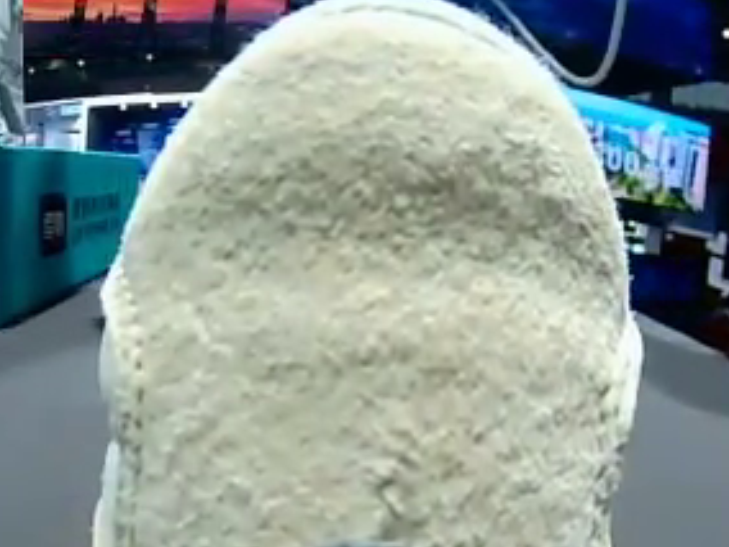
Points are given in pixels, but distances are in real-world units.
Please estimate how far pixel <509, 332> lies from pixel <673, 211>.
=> 10.1 feet.
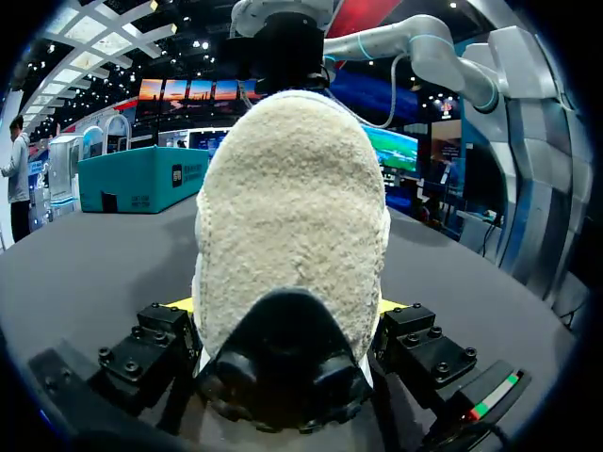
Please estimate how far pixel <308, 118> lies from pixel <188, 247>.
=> 0.7 feet.
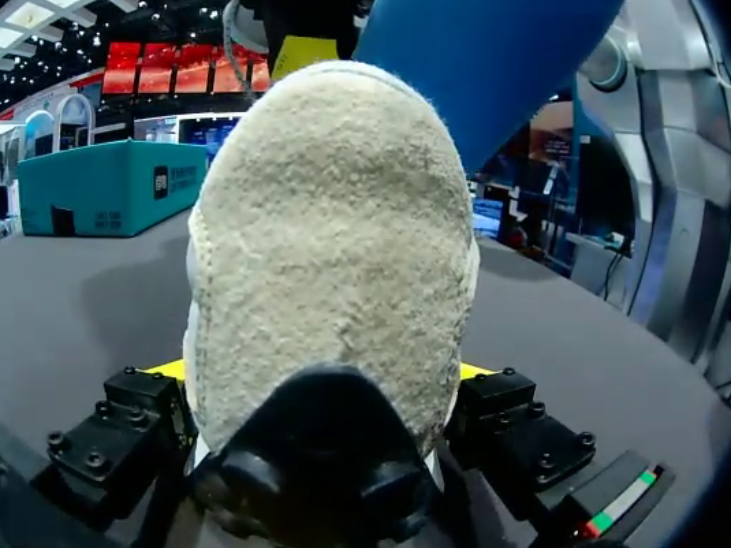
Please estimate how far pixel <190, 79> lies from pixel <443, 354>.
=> 19.5 feet.
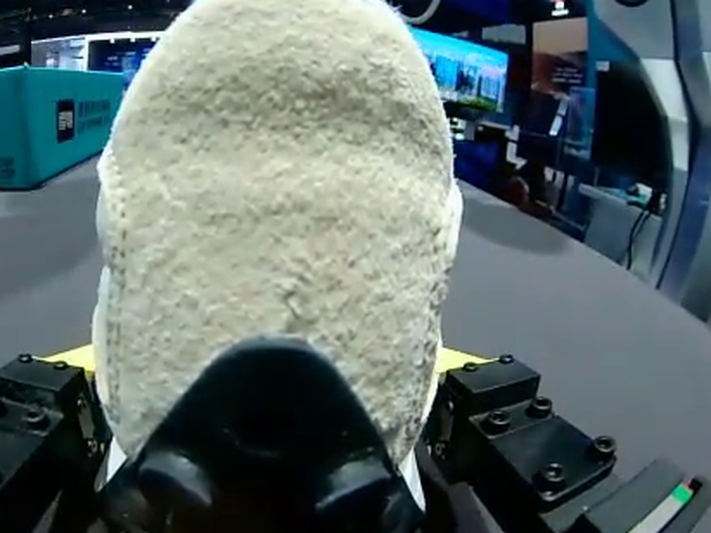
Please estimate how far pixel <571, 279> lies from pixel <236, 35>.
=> 1.0 feet.
